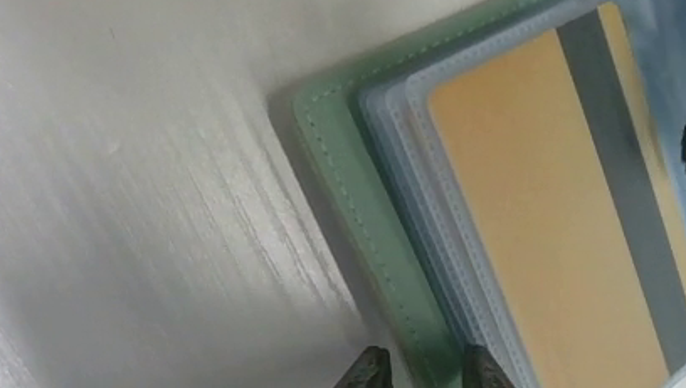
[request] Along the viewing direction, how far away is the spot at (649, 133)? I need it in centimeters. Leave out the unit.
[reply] 15.7
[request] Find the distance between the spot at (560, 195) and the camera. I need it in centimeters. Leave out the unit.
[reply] 14.6
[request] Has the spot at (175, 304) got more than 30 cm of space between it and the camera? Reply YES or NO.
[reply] NO
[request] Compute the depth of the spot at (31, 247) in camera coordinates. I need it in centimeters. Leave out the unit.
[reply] 12.7
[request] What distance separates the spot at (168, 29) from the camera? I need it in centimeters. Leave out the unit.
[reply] 13.4
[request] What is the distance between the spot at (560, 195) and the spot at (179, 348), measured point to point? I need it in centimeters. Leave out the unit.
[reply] 8.0
